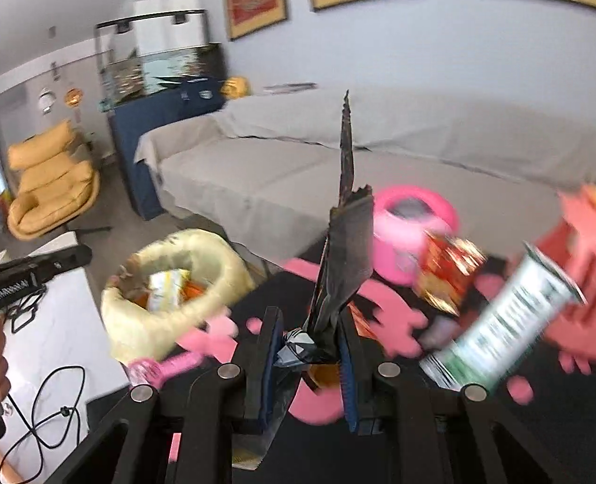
More than 100 cm between the camera and point (77, 210)?
Yes.
What is the direct line distance between point (378, 206) and point (77, 210), in cm? Leave out the unit.
191.3
What's the distance to point (408, 357) from the camera position, in cm? Leave out the unit.
26.7
dist point (546, 215) to point (329, 287), in cm? Leave out the unit.
84.4
How much further from the camera does point (546, 215) appear to be than point (378, 206), in cm? Leave out the unit.
23.0
